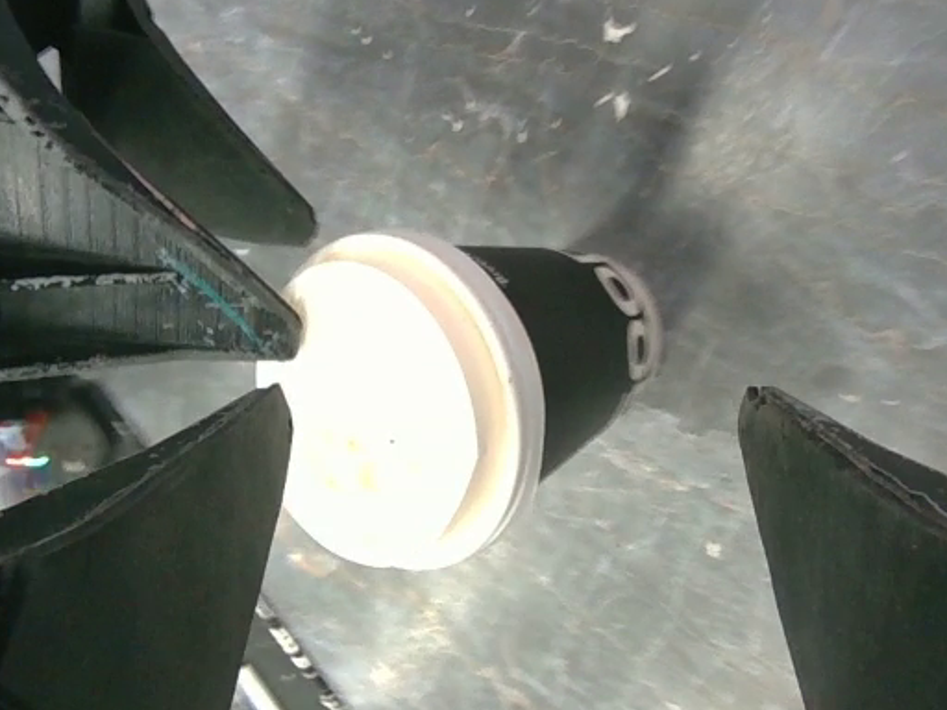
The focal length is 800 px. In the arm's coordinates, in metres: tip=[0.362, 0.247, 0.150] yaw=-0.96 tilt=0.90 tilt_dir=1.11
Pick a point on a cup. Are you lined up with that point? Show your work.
Cup: at (478, 355)
Going straight down, the gripper lands at: (731, 316)
Gap right in the image ≈ -0.025 m
Gap up in the image ≈ 0.002 m
Image right, in the arm's axes = (cos(yaw), sin(yaw)) = (cos(-0.96), sin(-0.96)) = (0.574, -0.819)
Image up, in the arm's axes = (-sin(yaw), cos(yaw)) = (0.819, 0.574)
Move = gap right × image right + gap up × image up = -0.025 × (0.574, -0.819) + 0.002 × (0.819, 0.574) = (-0.013, 0.022) m
New position = tip + move = (0.362, 0.247) + (-0.013, 0.022) = (0.349, 0.269) m
Distance to move = √((-0.013)² + 0.022²) = 0.026 m
Lined up (within 0.02 m)? 0.026 ≥ 0.02, so no
